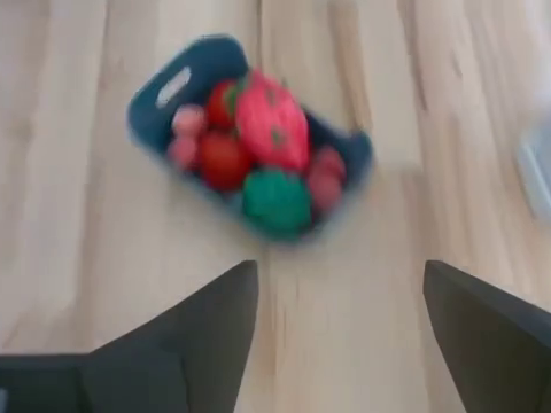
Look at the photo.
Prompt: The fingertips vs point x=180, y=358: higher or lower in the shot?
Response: higher

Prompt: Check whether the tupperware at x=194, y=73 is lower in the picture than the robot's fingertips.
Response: no

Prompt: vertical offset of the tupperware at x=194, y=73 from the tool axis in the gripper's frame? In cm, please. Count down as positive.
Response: -5.3

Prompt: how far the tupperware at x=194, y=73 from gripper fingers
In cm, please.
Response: 21.9

